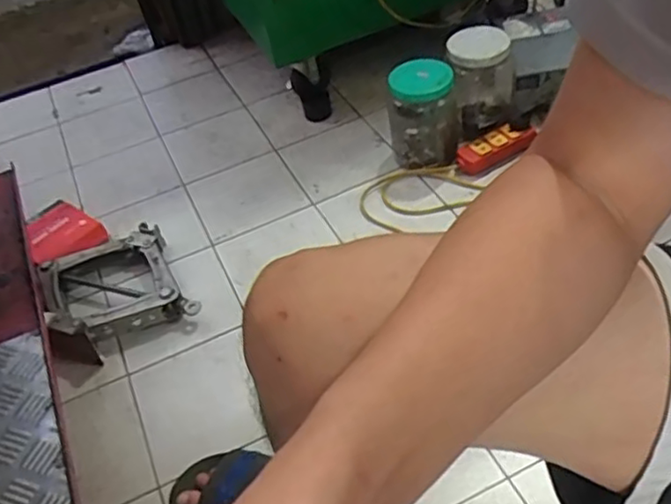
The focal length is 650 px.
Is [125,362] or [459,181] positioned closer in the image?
[125,362]

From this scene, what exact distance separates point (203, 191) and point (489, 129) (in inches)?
21.68

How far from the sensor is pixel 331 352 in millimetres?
347

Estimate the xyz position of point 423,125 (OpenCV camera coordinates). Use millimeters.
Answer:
(152, -220, 1132)

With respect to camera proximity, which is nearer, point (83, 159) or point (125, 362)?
point (125, 362)

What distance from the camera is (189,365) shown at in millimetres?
979

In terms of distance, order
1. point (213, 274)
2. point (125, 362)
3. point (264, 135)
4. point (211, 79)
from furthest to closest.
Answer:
point (211, 79)
point (264, 135)
point (213, 274)
point (125, 362)

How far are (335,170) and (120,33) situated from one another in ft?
2.787

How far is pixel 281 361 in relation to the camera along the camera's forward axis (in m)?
0.364

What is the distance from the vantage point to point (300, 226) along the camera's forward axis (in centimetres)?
117.3

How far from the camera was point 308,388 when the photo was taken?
1.175 feet

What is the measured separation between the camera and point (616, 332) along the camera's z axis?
0.364 metres

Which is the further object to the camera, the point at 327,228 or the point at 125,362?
the point at 327,228

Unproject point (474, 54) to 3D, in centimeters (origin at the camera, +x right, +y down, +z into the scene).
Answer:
(23.4, -33.3, 109.9)

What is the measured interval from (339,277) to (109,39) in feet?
5.416

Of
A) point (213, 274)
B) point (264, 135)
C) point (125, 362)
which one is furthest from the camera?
point (264, 135)

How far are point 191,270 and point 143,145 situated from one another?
1.368 feet

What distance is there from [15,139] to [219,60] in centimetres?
50.6

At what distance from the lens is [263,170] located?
127.0cm

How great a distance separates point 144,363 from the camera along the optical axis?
3.234 ft

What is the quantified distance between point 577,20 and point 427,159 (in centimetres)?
88.2

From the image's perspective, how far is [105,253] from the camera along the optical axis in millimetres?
1100

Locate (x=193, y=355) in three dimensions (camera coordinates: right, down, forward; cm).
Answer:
(-21.6, 15.7, 98.9)
